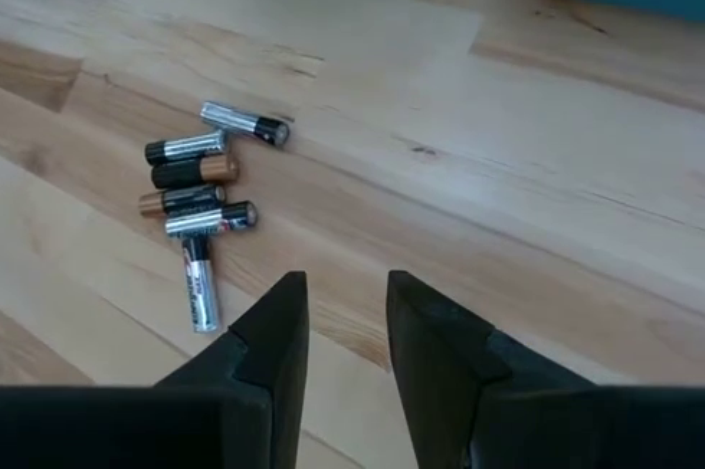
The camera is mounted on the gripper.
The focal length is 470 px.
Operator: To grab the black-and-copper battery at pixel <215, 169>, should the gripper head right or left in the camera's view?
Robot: left
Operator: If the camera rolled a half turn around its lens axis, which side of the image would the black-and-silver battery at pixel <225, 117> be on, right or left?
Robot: right
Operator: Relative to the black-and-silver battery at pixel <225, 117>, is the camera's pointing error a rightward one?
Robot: yes
